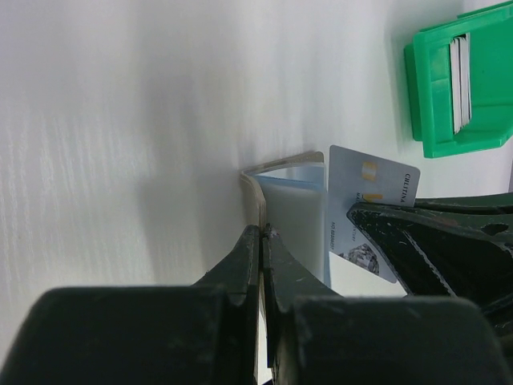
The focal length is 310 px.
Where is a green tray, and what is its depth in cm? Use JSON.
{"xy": [483, 127], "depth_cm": 32.8}
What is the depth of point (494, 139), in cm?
30.6
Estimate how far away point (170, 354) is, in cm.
3.0
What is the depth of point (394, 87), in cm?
31.1
